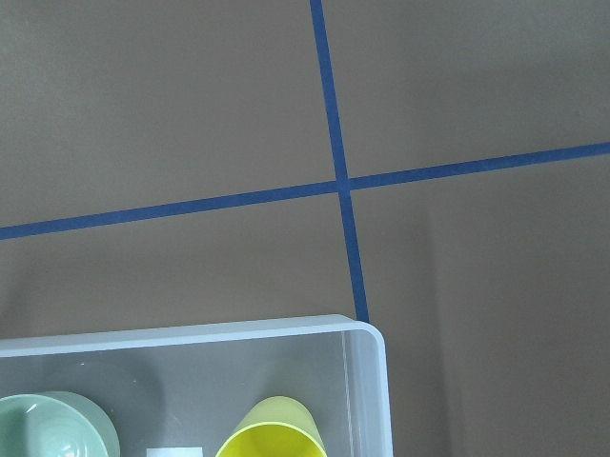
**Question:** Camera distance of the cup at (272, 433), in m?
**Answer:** 0.348m

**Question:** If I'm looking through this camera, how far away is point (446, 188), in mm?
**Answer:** 368mm

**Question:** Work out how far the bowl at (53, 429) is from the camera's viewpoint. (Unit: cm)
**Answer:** 35.6cm

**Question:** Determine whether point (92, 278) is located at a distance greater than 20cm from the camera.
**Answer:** yes

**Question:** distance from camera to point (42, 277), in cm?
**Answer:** 36.3cm

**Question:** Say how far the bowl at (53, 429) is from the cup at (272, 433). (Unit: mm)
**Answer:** 177mm

